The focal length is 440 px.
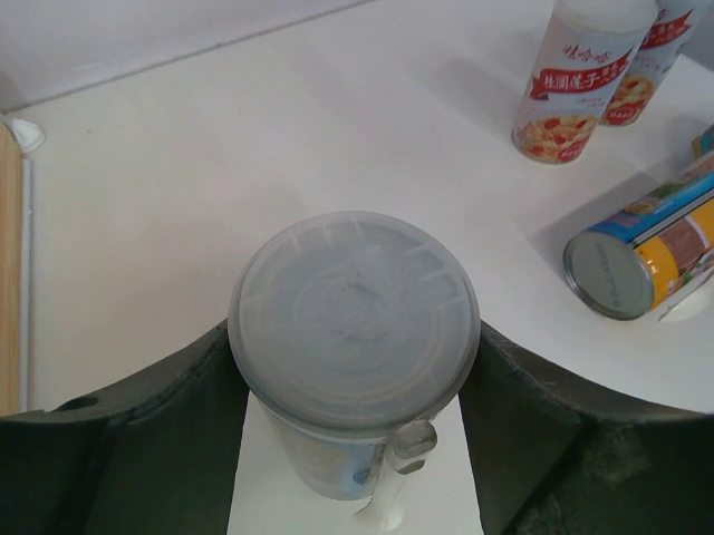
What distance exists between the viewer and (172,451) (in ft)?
0.263

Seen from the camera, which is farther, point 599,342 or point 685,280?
point 599,342

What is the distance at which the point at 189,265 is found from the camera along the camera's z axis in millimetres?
325

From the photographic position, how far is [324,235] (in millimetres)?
124

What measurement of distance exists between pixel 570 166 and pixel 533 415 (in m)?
0.355

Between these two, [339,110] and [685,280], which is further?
[339,110]

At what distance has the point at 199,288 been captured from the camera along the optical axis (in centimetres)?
31.4

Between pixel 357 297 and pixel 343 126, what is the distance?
0.328m

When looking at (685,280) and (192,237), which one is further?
(192,237)

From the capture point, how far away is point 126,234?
341 millimetres

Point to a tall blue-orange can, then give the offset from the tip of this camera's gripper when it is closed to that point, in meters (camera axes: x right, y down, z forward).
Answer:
(653, 240), offset (0.176, -0.035, 0.105)

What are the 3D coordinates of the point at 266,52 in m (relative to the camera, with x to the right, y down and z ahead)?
(-0.104, -0.237, 0.474)

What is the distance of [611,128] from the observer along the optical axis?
0.404 meters

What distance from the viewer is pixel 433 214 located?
1.148 feet

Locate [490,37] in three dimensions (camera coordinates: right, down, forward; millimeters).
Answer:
(147, -262, 487)

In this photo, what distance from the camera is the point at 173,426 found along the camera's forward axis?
81 millimetres

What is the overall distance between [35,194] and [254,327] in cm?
36.8
